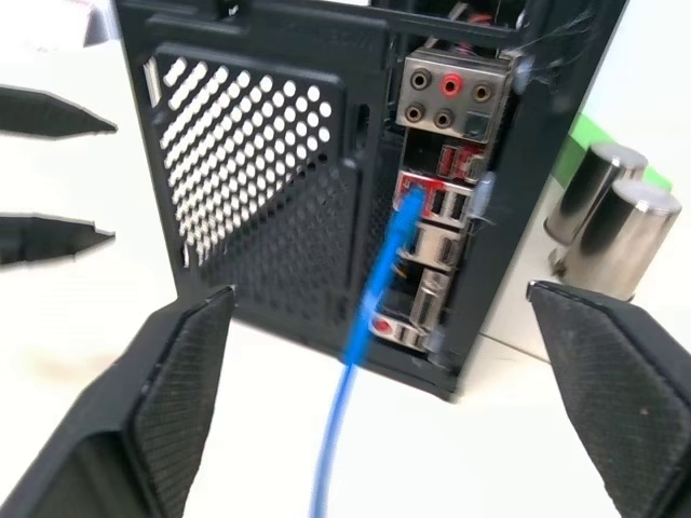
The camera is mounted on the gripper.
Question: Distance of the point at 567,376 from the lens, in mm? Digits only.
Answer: 88

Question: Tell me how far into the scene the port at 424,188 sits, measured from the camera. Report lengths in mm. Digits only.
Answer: 182

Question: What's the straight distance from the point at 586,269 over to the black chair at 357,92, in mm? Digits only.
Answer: not visible

